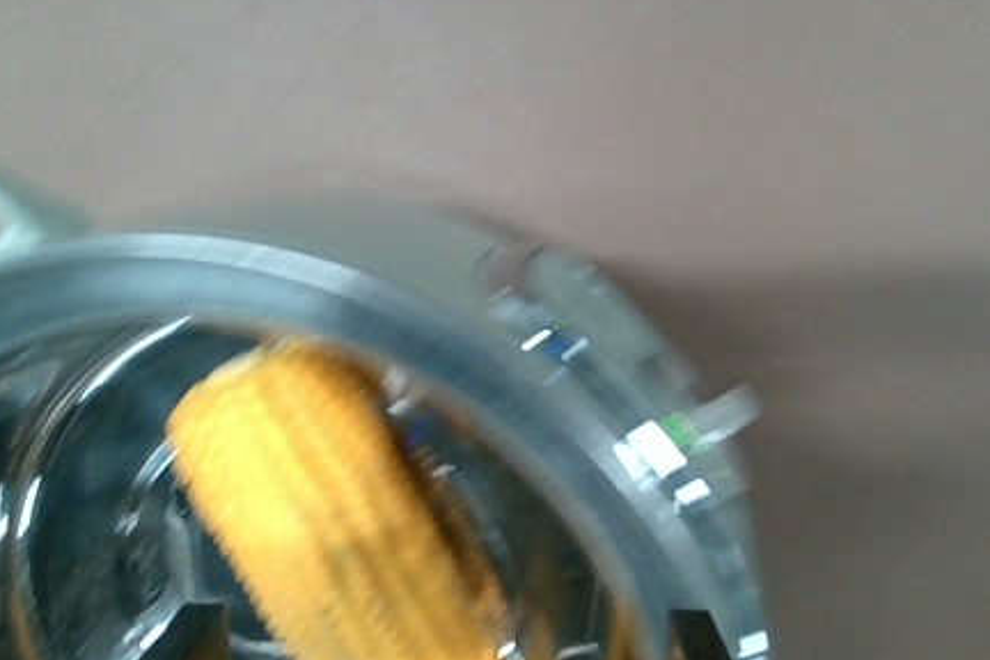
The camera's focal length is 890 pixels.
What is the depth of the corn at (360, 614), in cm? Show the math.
Actual size: about 5.6 cm
Edges: (290, 656), (477, 546)
Size in pixels = sqrt((477 - 290)^2 + (656 - 546)^2) = 217 px
Distance = focal length * actual size / size in pixels = 890 * 5.6 / 217 = 23.0 cm
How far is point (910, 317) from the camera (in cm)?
29.1
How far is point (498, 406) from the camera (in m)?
0.177
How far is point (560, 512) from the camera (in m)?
0.183
